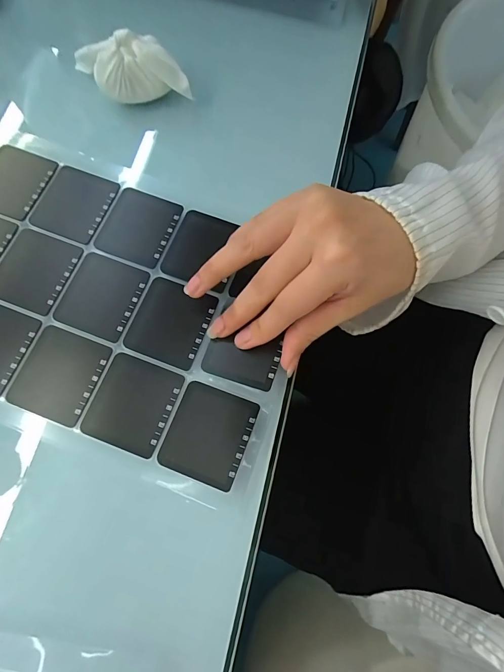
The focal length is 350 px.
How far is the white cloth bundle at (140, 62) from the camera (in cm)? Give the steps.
Endpoints: (75, 66), (179, 67)
Physical span ≈ 8.2 cm
Span in the image = √((179 - 75)² + (67 - 66)²) = 104 px
Depth = focal length · physical span / span in the image = 350 · 8.2 / 104 = 27.6 cm
